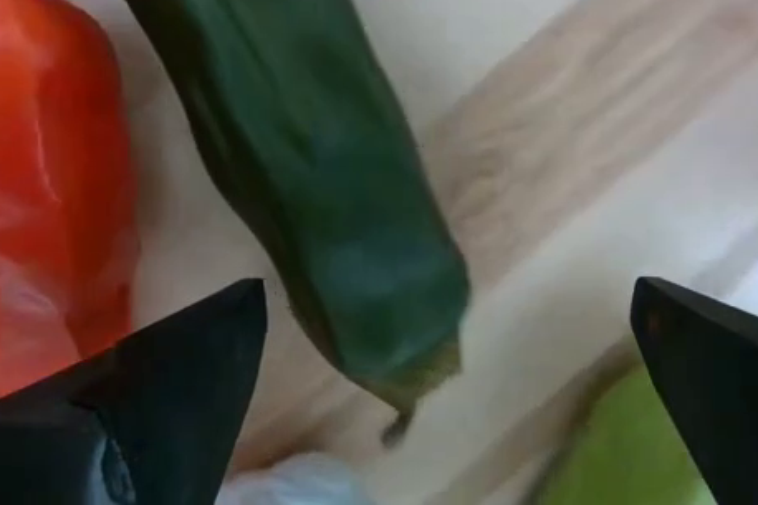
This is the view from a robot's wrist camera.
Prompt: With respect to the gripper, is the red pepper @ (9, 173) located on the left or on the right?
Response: It's left for the red pepper @ (9, 173).

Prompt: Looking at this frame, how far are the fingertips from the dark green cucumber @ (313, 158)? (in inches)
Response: Distance is 1.6 inches.

